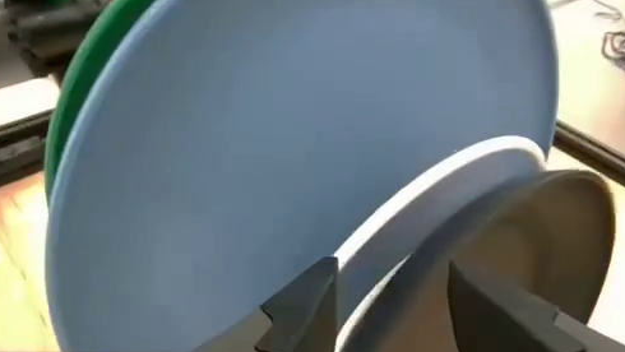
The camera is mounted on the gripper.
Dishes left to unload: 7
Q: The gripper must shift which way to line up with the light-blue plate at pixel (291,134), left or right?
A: Left
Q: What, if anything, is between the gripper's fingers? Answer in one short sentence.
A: The rims of a dark dish and a white-rimmed dish appear to be between the fingers, though it isn't clear whether they are gripped.
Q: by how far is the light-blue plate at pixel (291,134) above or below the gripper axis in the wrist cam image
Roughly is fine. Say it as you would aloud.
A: Up: twenty-seven millimetres
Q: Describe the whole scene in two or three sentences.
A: Several round dishes stand on edge close together, seen from very near. A large blue plate fills most of the view, with a green one behind it and a smaller white-rimmed dish and a dark grey-brown dish in front. Dark gripper fingers reach in from the bottom, and a pale surface with dark strips shows in the background.
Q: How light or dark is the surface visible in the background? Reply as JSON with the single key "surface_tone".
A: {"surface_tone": "light"}
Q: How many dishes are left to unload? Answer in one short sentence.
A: There are 7 dishes left to unload.
